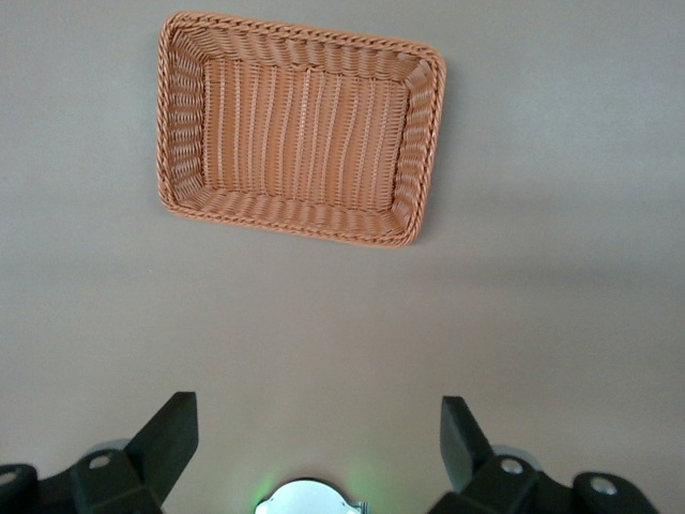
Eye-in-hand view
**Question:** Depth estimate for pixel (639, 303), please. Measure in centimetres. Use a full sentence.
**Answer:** In this image, the depth of pixel (639, 303) is roughly 60.3 centimetres.

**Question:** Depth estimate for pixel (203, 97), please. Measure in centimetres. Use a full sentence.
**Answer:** In this image, the depth of pixel (203, 97) is roughly 56.2 centimetres.

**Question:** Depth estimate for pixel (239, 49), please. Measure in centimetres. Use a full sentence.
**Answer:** In this image, the depth of pixel (239, 49) is roughly 52.5 centimetres.

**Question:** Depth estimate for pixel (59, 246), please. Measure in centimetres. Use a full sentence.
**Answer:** In this image, the depth of pixel (59, 246) is roughly 63.2 centimetres.

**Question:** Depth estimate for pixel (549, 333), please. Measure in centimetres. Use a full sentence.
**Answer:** In this image, the depth of pixel (549, 333) is roughly 62.2 centimetres.

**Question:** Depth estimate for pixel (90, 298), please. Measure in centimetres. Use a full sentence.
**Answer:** In this image, the depth of pixel (90, 298) is roughly 65.0 centimetres.

